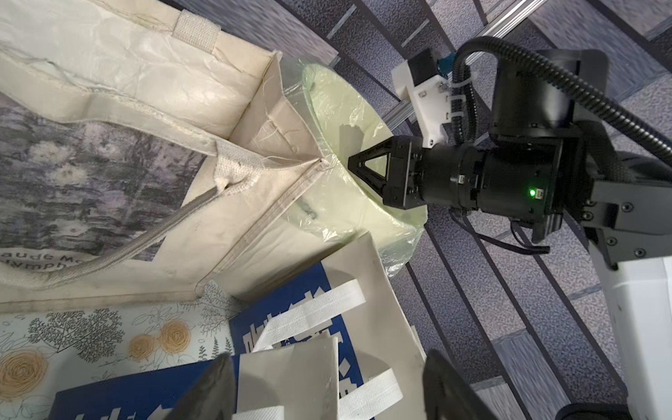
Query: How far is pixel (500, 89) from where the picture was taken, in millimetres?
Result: 237 millimetres.
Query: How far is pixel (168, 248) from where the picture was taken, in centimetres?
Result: 33 centimetres.
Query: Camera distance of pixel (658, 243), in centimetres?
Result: 21 centimetres.
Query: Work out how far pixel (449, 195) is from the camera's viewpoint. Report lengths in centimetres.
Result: 28 centimetres.
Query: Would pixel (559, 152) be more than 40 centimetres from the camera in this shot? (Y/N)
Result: N.
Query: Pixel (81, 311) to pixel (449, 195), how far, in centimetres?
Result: 41 centimetres.
